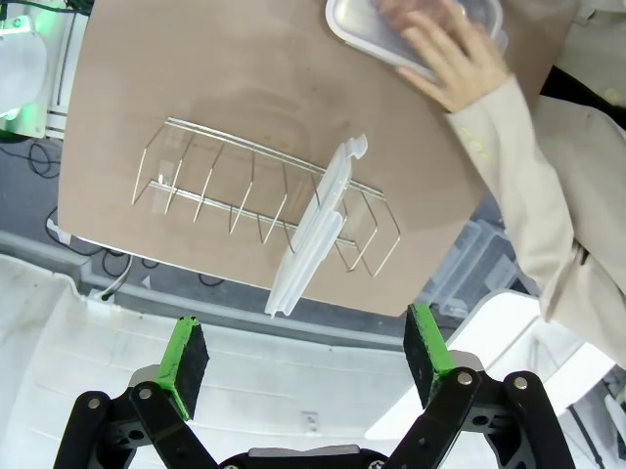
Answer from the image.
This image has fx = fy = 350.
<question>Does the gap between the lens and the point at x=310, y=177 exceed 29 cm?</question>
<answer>Yep</answer>
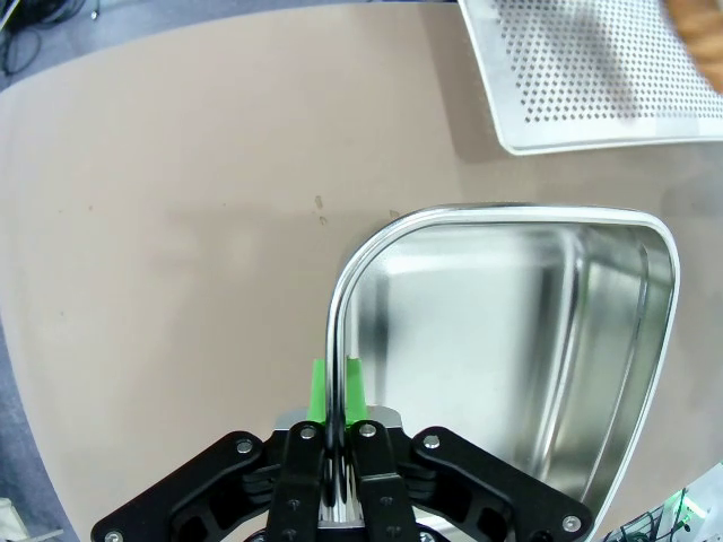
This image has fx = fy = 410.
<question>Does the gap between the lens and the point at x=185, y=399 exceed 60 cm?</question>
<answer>Nope</answer>
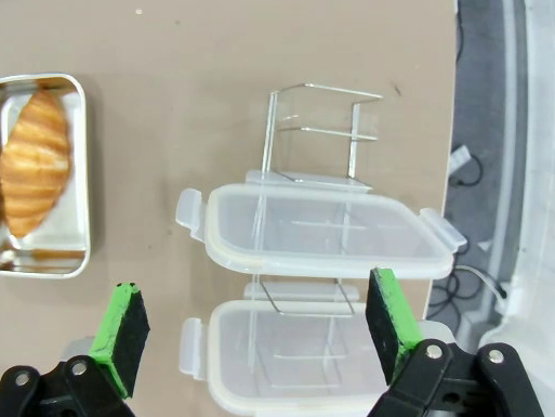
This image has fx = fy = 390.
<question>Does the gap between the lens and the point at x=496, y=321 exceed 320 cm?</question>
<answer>Nope</answer>
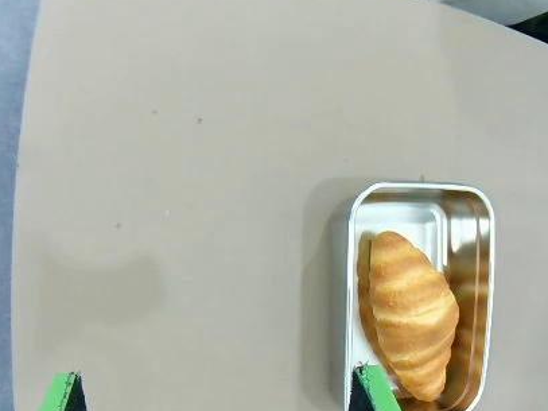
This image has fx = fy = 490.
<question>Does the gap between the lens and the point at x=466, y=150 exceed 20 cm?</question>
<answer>Yep</answer>
